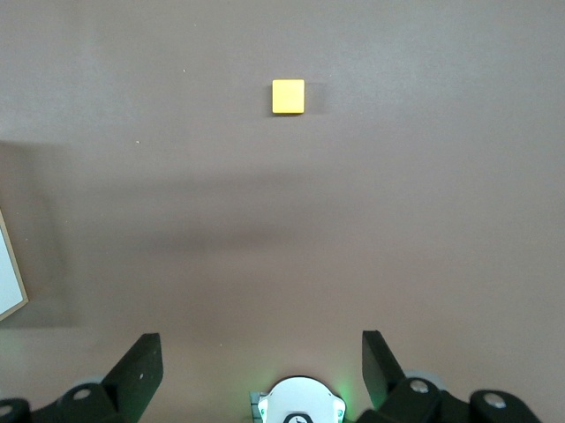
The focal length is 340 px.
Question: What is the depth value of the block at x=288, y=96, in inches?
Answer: 21.3 in

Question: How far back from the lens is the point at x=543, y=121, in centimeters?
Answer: 55.9 cm

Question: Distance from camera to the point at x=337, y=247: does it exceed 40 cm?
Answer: Yes

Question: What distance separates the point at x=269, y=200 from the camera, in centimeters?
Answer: 63.2 cm

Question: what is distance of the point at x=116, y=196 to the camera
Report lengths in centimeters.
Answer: 65.4 cm

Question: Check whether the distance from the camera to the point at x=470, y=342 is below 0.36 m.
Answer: No

